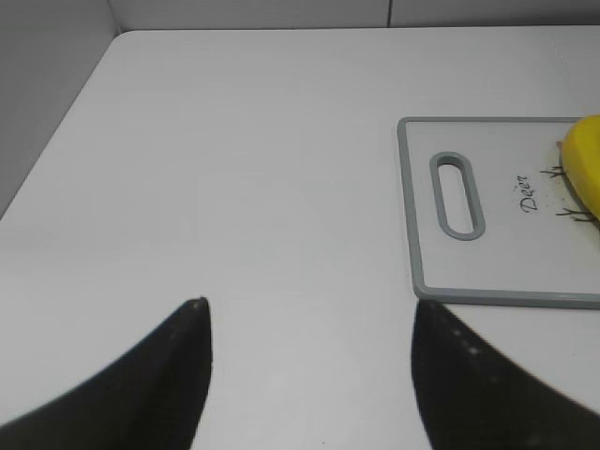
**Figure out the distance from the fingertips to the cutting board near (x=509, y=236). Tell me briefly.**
Measured at the fingertips, my distance to the cutting board near (x=509, y=236) is 33.1 cm.

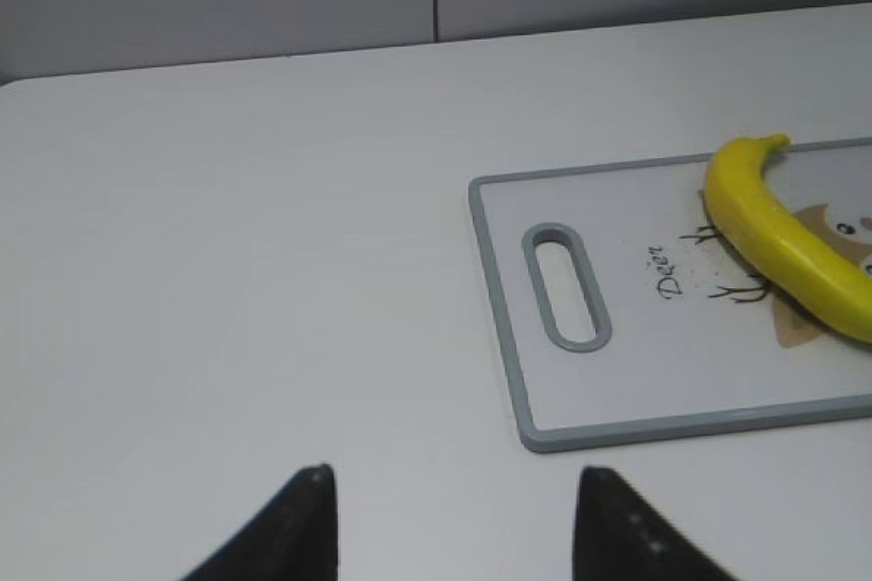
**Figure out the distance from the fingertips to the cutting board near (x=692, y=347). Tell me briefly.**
Measured at the fingertips, my distance to the cutting board near (x=692, y=347) is 32.5 cm.

